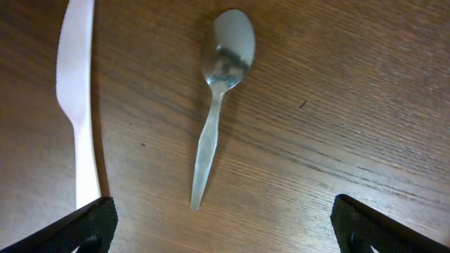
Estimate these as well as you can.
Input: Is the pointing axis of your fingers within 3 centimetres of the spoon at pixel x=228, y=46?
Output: no
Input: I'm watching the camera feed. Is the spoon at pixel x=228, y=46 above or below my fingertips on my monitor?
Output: above
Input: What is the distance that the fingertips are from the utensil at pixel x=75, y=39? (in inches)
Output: 5.0 inches
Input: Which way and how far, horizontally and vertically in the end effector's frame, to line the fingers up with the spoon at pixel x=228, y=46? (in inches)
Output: 0.1 inches to the right / 2.3 inches up
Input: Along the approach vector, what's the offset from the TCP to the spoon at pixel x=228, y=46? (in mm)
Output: 58 millimetres
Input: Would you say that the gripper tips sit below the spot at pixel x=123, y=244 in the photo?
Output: no
